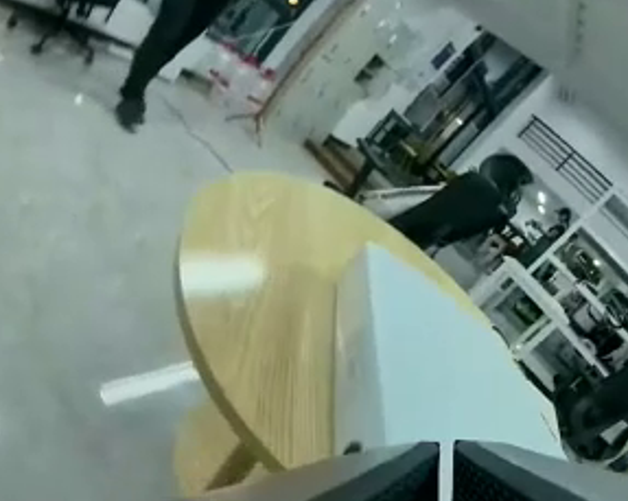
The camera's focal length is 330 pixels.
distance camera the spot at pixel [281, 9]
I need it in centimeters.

352.8 centimeters

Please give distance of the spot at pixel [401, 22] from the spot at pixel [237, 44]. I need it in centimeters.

185.7 centimeters

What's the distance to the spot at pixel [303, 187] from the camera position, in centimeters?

57.1 centimeters

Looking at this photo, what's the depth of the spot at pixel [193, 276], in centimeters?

28.6 centimeters

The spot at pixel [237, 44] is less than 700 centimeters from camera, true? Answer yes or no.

yes

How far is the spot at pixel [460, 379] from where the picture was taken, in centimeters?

26.2 centimeters

